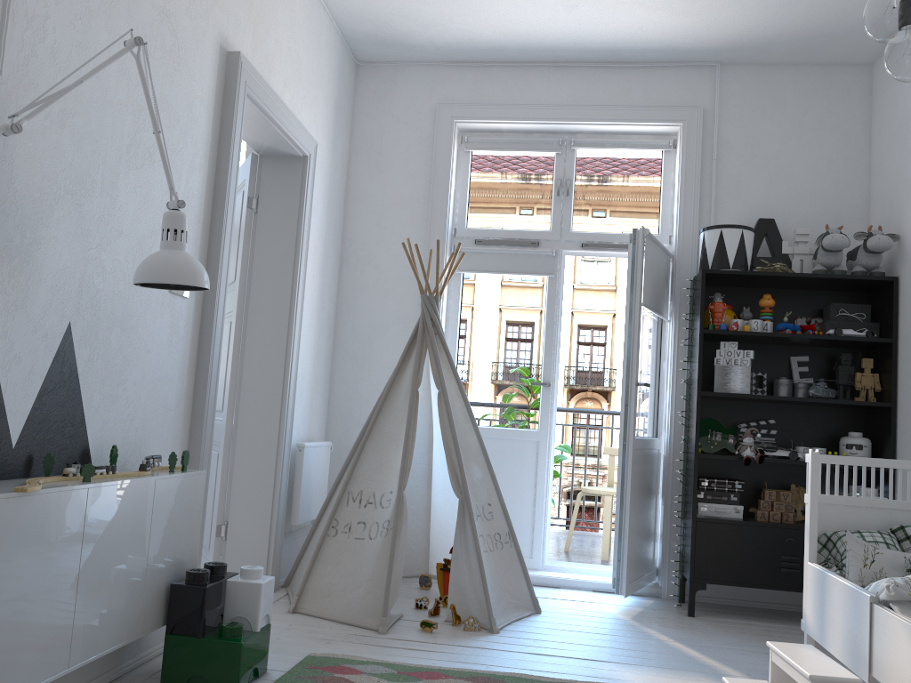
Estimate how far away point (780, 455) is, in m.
3.846
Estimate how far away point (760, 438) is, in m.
4.009
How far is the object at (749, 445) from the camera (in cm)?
377.9
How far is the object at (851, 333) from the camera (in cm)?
384.3
